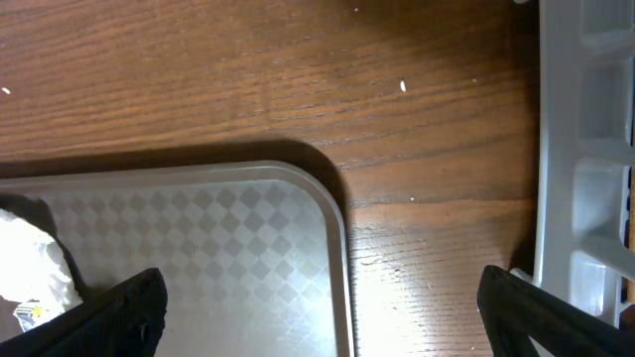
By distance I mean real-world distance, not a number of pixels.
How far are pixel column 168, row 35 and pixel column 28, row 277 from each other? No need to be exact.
~9 inches.

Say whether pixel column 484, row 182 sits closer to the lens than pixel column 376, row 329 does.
Yes.

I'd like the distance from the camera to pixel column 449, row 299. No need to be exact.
~8 inches.

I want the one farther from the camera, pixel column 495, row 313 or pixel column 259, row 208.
Pixel column 259, row 208.

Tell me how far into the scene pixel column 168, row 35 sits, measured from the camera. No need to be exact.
~8 inches.

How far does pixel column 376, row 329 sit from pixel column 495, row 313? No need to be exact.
~6 inches.

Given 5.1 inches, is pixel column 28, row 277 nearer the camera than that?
No.

